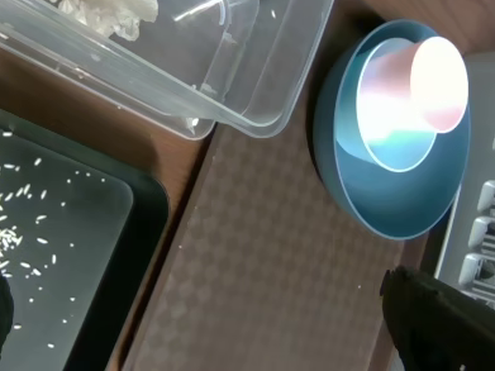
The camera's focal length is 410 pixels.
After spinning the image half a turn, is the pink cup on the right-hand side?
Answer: No.
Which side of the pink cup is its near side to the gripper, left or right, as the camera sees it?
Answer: Left.
